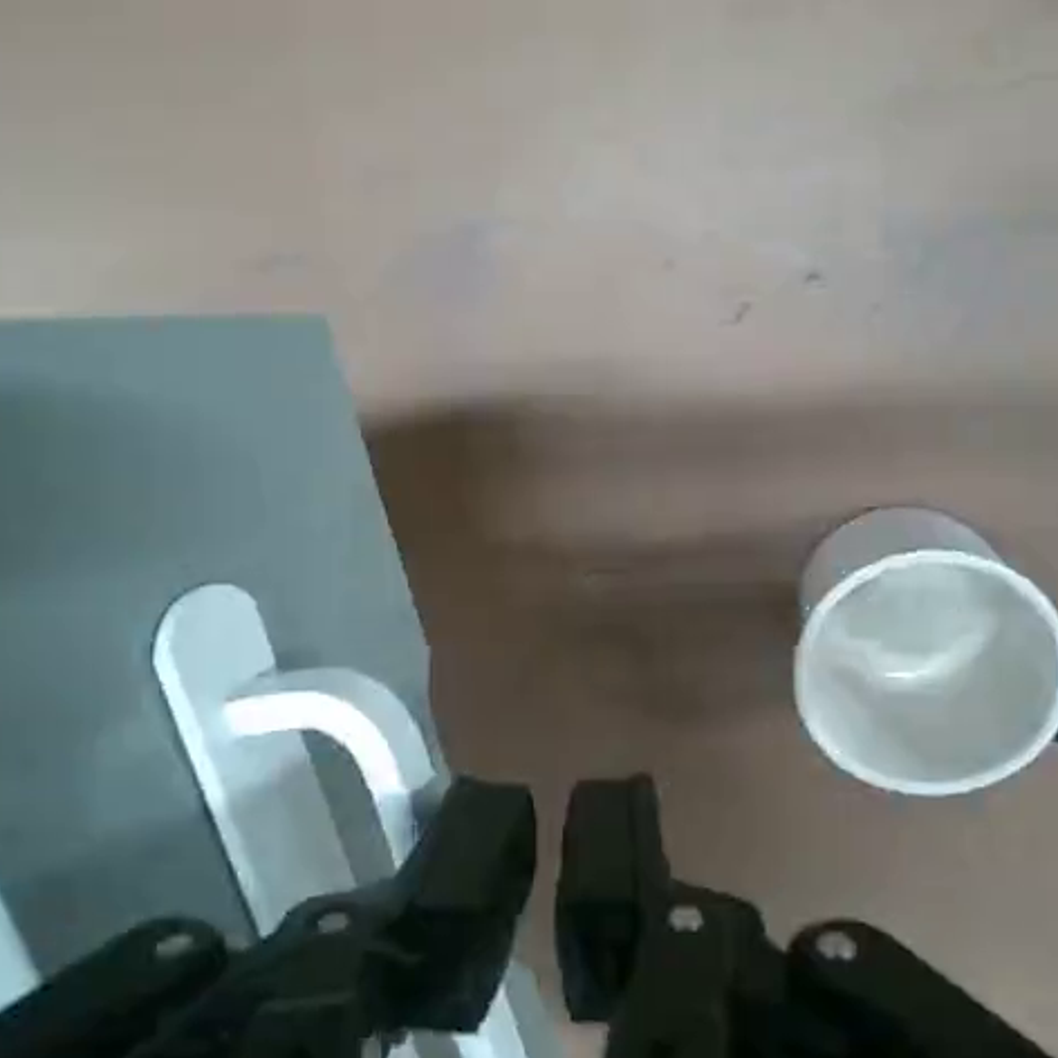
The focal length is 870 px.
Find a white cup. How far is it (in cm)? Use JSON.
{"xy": [933, 671], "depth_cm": 39.0}
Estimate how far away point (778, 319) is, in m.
0.364
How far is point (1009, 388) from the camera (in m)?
0.355
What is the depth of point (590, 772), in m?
0.440
